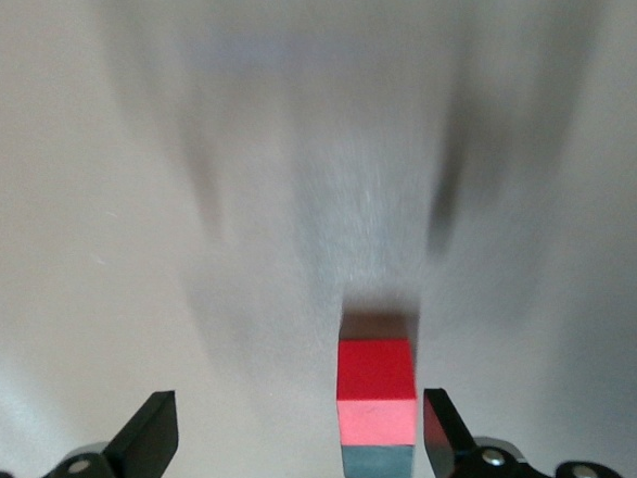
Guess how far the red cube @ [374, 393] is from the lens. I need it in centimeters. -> 17.3 centimeters
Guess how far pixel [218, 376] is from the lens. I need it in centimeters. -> 24.2 centimeters
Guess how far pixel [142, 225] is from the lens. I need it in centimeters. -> 18.8 centimeters
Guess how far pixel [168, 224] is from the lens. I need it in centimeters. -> 18.6 centimeters
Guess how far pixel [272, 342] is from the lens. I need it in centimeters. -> 22.1 centimeters
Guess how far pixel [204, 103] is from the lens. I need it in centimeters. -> 15.4 centimeters
